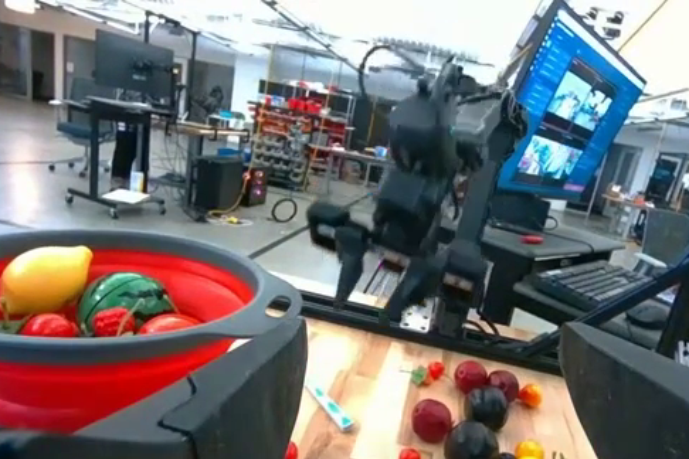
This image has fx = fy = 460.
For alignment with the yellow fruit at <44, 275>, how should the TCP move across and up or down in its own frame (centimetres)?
left by 23.7, down by 5.5
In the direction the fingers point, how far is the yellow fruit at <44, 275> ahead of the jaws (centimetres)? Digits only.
17.6
